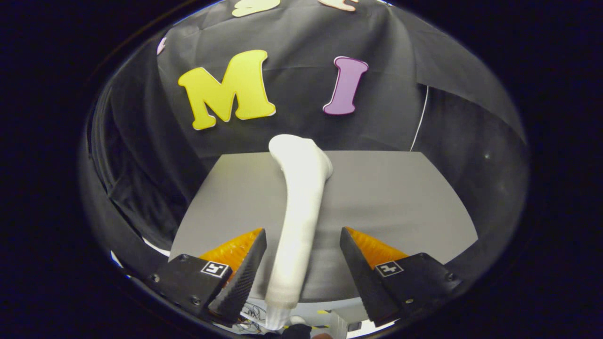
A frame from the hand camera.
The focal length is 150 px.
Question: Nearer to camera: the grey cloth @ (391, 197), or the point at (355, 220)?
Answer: The point at (355, 220)

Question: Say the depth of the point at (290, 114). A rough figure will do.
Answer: 21 inches

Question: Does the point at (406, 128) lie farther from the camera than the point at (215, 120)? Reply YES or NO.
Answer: YES

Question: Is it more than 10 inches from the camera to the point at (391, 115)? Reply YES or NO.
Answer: YES

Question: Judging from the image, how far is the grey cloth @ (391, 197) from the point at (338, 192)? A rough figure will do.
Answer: 4 inches

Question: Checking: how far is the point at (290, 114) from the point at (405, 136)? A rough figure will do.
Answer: 23 inches

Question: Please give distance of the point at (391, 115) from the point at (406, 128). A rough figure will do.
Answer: 5 inches

